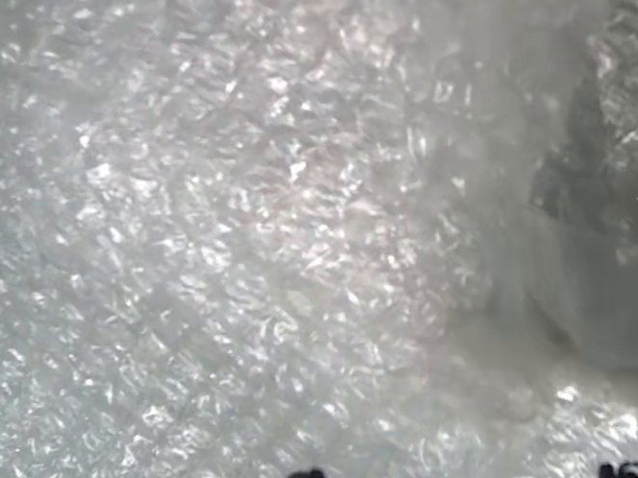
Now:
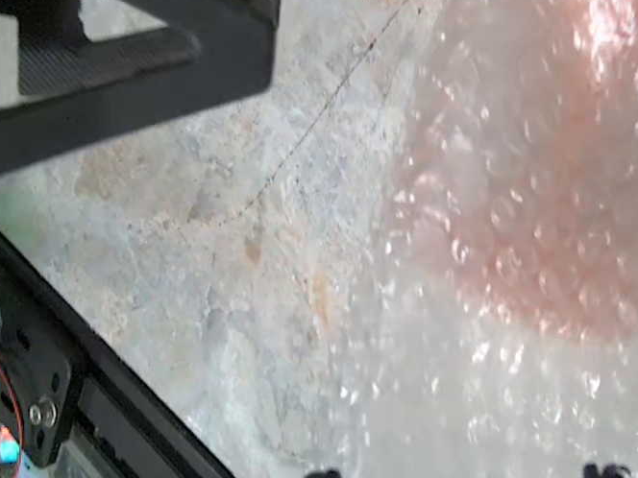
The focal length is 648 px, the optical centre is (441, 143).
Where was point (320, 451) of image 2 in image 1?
out of view
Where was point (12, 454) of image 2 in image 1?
out of view
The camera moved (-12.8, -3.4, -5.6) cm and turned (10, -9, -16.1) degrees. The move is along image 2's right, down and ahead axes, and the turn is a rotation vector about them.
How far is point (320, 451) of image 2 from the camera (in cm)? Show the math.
Match in image 1: out of view, so can't triangulate
Depth ≈ 27.0 cm
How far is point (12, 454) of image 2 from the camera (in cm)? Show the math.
Match in image 1: out of view, so can't triangulate
Depth ≈ 36.4 cm
